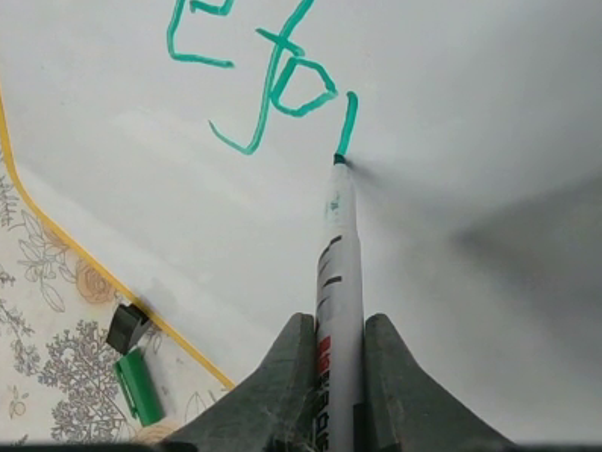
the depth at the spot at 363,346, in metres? The spot at 363,346 sits about 0.126 m away.
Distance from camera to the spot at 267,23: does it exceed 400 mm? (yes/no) no
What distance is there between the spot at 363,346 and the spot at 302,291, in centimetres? I get 11.2 cm.
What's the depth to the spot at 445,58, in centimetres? 14.5 cm, roughly.
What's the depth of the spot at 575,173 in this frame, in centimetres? Around 13.8 cm.
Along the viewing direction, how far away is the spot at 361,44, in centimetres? 15.8 cm.
